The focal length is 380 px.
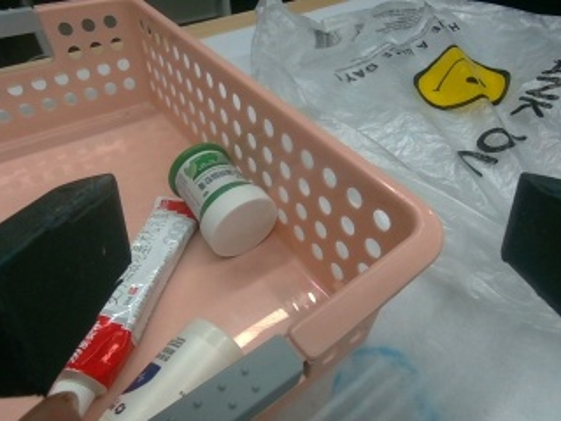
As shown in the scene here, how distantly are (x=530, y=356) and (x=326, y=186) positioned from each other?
0.127m

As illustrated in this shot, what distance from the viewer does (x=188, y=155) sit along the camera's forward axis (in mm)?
212

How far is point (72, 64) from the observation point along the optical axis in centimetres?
28.1

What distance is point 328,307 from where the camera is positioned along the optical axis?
10.0cm

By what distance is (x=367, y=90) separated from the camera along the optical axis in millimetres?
349

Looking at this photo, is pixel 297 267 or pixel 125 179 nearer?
pixel 297 267

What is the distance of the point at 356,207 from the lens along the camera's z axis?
151mm

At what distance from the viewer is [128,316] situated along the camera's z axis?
170 mm

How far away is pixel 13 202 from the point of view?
0.244m

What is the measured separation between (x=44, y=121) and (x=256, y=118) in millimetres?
194

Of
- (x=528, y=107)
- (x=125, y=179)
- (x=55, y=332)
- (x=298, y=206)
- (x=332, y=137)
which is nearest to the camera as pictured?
(x=55, y=332)

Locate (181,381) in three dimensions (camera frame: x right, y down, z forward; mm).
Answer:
(-35, 61, 138)

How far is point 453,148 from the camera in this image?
0.942ft

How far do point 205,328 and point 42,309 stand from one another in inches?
3.80

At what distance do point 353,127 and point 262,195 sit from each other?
0.142 metres

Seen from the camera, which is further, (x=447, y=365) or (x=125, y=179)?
(x=125, y=179)

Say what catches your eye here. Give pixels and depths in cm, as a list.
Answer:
- white tube (174,363): 14.1 cm
- red-and-white tube (135,292): 18.0 cm
- small jar (220,200): 19.1 cm

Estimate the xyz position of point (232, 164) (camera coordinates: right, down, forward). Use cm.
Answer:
(-2.9, -2.8, 23.4)
